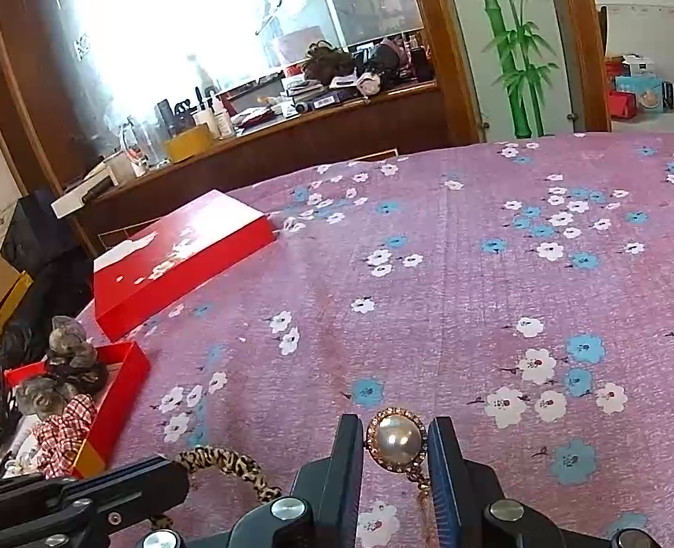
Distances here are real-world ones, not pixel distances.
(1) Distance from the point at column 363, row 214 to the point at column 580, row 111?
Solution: 49.5 cm
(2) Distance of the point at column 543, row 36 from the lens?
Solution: 66.2 cm
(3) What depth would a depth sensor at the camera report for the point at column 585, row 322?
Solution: 23.3 cm
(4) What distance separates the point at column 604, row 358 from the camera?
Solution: 20.5 cm
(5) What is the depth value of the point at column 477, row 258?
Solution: 33.3 cm
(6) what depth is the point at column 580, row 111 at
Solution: 64.0 cm
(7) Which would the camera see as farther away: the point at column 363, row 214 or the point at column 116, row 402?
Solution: the point at column 363, row 214
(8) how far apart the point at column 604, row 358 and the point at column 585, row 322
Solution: 3.4 cm
